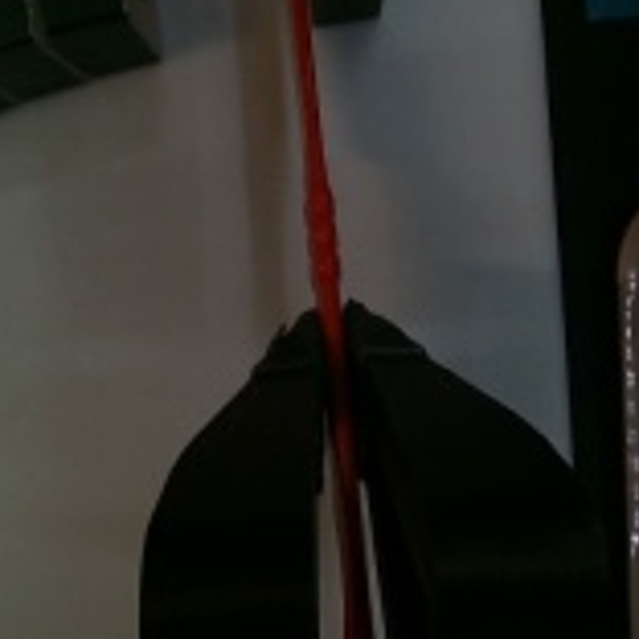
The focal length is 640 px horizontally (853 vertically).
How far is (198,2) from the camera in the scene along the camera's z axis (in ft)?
0.613

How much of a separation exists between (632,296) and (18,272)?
181 mm

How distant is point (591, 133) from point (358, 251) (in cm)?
7.4

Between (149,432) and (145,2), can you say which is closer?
(145,2)

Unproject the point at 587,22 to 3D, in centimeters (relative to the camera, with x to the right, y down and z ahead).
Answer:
(7.9, -6.6, 18.6)

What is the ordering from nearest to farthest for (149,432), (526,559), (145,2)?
(526,559)
(145,2)
(149,432)

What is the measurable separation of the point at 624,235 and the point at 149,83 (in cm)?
14.2

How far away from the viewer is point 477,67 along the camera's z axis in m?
0.187

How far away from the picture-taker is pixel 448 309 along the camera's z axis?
0.624 ft

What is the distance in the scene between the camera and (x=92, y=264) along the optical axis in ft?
0.627

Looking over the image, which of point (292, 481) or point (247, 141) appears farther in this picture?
point (247, 141)

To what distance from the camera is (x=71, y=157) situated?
19.0 cm

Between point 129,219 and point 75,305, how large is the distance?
0.083 ft

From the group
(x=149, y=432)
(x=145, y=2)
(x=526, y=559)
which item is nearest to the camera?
(x=526, y=559)

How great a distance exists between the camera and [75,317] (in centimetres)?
19.2

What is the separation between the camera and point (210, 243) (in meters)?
0.190

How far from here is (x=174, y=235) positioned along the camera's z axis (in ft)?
0.624

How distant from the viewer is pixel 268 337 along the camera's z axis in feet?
0.626

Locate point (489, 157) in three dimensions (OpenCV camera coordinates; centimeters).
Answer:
(5.0, -3.6, 18.8)

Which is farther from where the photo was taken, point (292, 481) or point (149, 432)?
point (149, 432)

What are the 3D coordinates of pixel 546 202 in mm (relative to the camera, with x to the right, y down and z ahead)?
(67, -26, 189)

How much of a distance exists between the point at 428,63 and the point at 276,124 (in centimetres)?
4.7

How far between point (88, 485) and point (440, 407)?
13.4 centimetres
